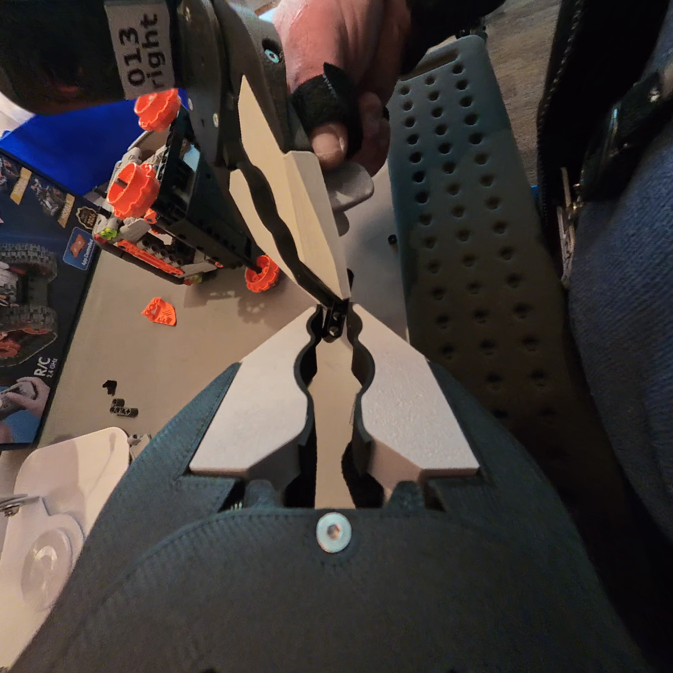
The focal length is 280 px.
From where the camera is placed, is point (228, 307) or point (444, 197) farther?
point (228, 307)

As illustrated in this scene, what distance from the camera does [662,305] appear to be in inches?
3.79

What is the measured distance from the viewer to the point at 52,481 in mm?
295

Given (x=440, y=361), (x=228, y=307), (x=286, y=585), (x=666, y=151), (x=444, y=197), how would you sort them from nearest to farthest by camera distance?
(x=286, y=585), (x=666, y=151), (x=440, y=361), (x=444, y=197), (x=228, y=307)

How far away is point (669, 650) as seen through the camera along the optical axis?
122 millimetres

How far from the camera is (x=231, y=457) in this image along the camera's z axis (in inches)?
2.57

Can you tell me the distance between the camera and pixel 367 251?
255mm

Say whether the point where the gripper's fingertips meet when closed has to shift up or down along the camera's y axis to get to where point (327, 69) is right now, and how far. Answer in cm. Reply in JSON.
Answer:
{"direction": "up", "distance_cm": 10.3}

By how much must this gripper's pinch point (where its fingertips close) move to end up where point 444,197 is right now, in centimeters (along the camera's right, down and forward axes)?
(8.5, -9.4, 7.0)

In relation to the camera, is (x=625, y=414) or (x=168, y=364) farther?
(x=168, y=364)

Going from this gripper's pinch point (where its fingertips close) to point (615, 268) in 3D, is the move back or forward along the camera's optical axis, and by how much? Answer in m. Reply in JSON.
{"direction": "back", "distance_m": 0.036}

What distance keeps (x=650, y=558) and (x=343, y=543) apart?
0.183 meters

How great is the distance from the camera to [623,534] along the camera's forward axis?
5.37 inches

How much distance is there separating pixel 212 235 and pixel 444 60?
0.271m

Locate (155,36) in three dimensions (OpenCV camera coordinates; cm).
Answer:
(-8.8, -14.6, 13.7)

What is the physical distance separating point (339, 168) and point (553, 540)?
0.160 metres

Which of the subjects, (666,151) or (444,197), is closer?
(666,151)

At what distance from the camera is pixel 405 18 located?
15.5 centimetres

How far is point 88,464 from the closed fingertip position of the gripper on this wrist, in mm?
320

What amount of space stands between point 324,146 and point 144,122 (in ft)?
0.544

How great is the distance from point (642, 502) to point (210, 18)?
0.963 ft

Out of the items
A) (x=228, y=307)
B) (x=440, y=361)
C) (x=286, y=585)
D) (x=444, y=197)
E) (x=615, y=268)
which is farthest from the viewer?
(x=228, y=307)

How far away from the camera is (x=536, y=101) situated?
1.228 meters

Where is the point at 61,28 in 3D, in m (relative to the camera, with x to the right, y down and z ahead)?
(-0.109, -0.122, 0.112)

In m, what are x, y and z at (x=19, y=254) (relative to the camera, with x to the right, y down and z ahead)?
(-0.361, -0.093, 0.322)

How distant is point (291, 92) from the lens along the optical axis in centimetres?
12.8
